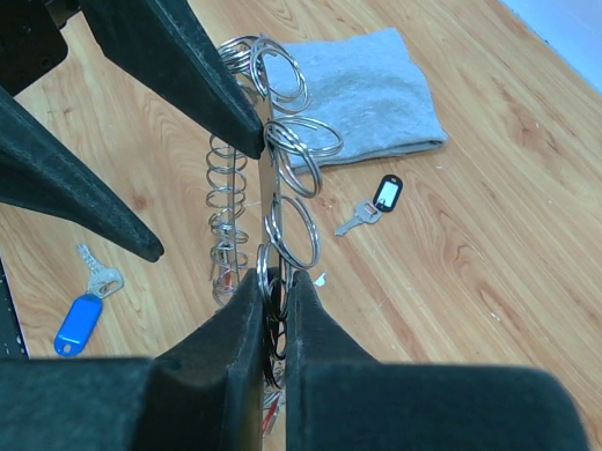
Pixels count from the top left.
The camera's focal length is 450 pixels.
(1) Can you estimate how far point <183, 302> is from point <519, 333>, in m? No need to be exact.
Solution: 0.29 m
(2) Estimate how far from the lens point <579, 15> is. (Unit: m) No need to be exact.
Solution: 0.60 m
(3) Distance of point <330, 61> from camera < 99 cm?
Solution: yes
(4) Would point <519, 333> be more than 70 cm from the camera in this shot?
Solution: no
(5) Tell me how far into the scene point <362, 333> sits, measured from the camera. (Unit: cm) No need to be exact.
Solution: 37 cm
